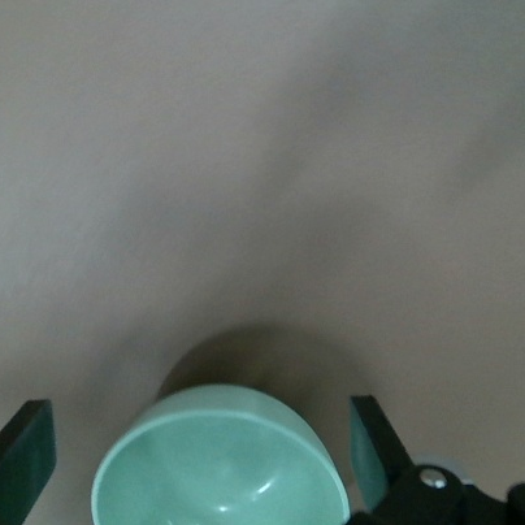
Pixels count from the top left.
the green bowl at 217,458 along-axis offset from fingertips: 110 millimetres
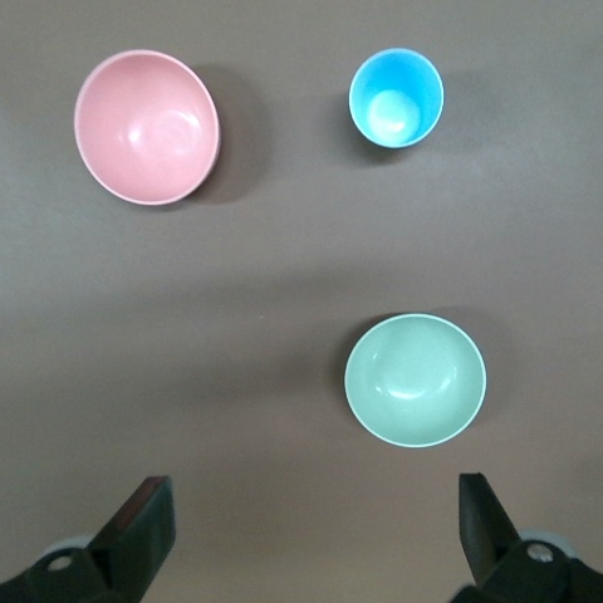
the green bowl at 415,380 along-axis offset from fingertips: 347 millimetres
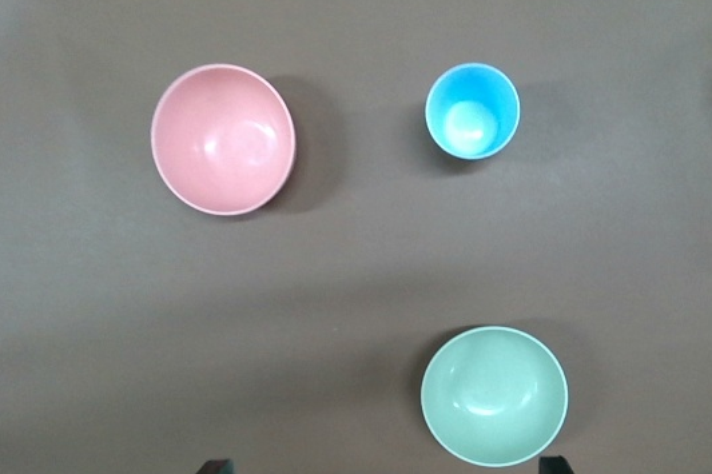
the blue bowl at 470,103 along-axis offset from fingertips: 355 millimetres
